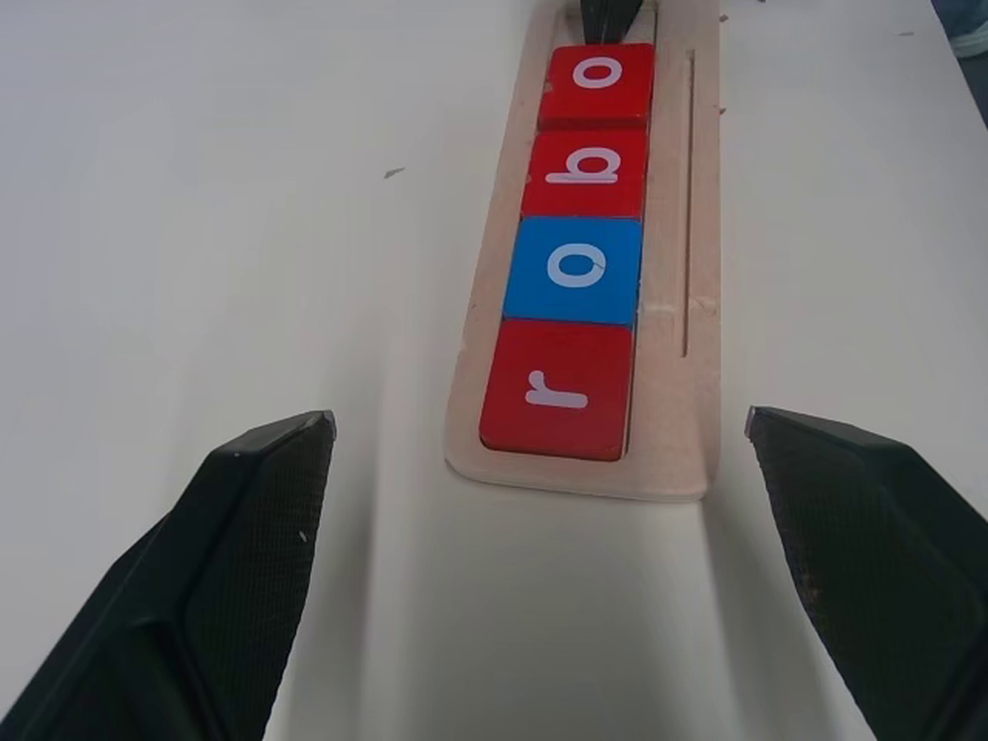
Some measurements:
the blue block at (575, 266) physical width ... 2.8 centimeters
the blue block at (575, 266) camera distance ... 13.4 centimeters
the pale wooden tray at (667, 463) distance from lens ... 11.6 centimeters
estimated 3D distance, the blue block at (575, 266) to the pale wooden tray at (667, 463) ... 4.7 centimeters
